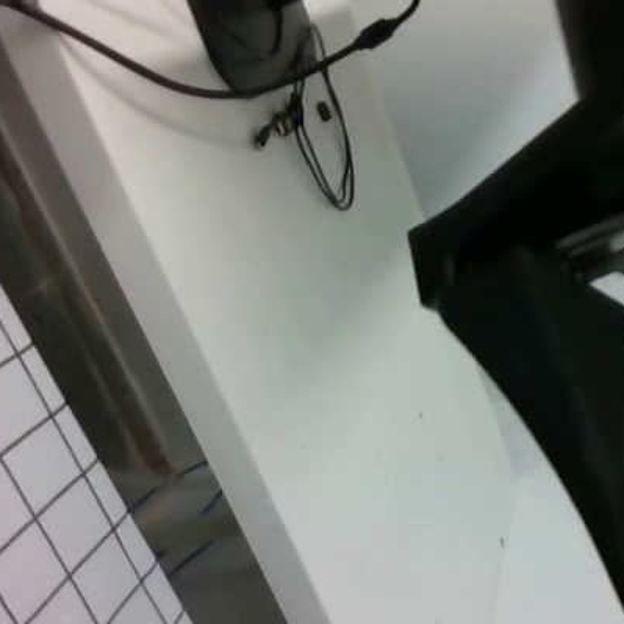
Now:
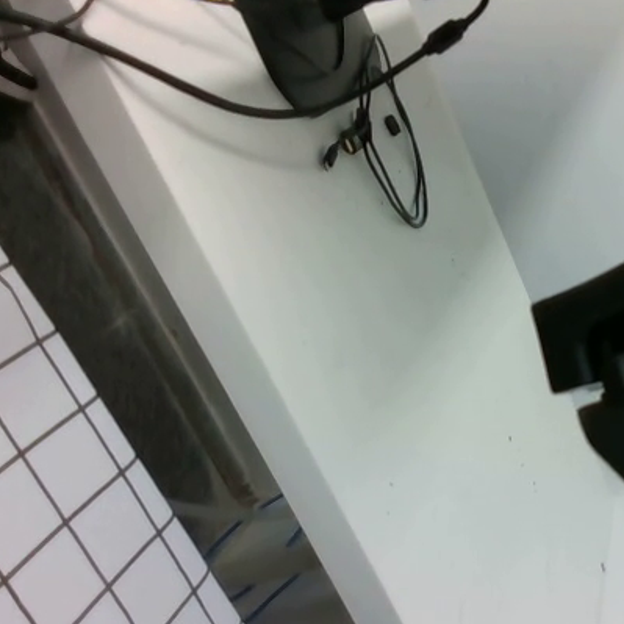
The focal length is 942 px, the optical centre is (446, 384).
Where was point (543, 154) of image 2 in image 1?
[469, 149]
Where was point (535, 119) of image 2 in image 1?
[464, 116]
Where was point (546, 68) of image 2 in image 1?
[476, 68]
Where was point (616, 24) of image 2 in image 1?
[544, 32]
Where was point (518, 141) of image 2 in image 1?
[447, 135]
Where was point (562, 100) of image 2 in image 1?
[489, 100]
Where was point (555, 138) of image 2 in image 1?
[482, 135]
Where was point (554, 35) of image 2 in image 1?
[485, 37]
